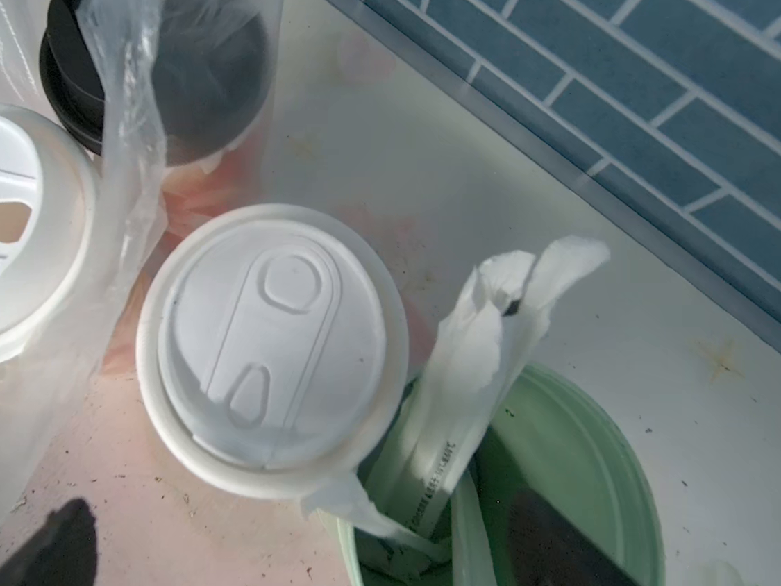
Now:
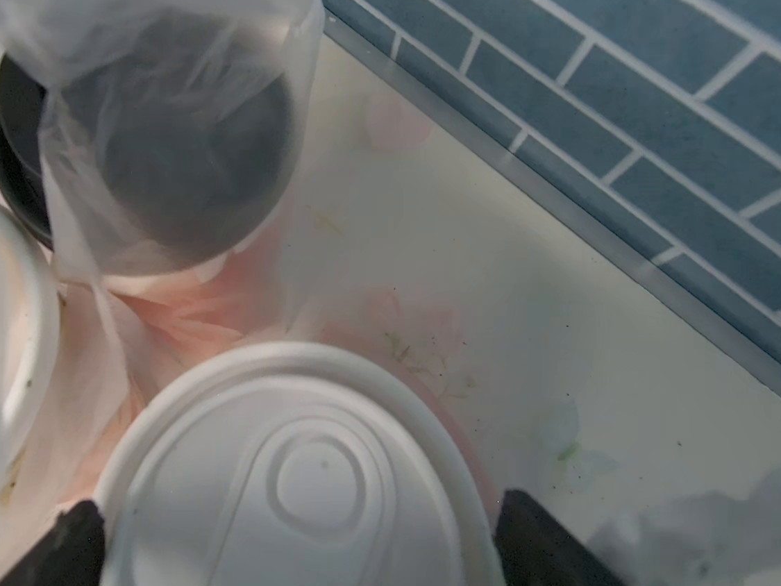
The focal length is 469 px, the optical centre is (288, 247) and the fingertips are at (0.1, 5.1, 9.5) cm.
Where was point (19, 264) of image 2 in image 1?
[74, 161]
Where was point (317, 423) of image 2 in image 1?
[289, 247]
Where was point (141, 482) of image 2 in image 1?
[177, 286]
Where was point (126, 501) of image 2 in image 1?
[168, 296]
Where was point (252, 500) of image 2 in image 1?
[248, 292]
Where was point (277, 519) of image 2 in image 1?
[265, 301]
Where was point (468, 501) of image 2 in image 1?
[390, 296]
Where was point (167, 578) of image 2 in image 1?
[198, 337]
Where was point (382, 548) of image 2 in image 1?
[332, 314]
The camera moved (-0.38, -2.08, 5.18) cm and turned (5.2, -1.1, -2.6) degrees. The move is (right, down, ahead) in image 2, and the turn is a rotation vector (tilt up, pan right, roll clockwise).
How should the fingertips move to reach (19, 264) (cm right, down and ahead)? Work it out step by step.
Same point in image 1: (74, 161)
Lens distortion: small
With the camera's turn undone = (74, 161) rotated by (-5.2, 1.1, 2.6) degrees = (91, 196)
Shift in x = 91 - 19 = 72 px
Pixels from centre = 91 - 288 = -197 px
Depth = (focal length * move right - pixels from centre * move ahead) / shift = (469 * (-0.38) - (-197) * 5.18) / 72 = (-178.22 - (-1020.46)) / 72 = 842.24 / 72 = 11.7 cm
Right of the camera = (x - centre x) * depth / focal length = (19 - 288) * 11.7 / 469 = -6.7 cm
Down from the camera = (y - centre y) * depth / focal length = (264 - 247) * 11.7 / 469 = 0.4 cm
From the fingertips = (right, down, depth) - fingertips = (-6.7, 0.4, 11.7) - (0.1, 5.1, 9.5) = (-6.8, -4.7, 2.2) cm
Would closing now pinch that exact spot? no
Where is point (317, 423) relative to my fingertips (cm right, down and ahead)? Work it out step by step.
Same point in image 1: (289, 247)
Lens distortion: small, but non-square pixels can throw off triangulation
Estimated depth ~ 9.7 cm
Right of the camera ~ 0.6 cm
Down from the camera ~ 3.4 cm
From the fingertips = (right, down, depth) - fingertips = (0.6, 3.4, 9.7) - (0.1, 5.1, 9.5) = (0.5, -1.7, 0.2) cm
Would closing now pinch that exact spot? maybe
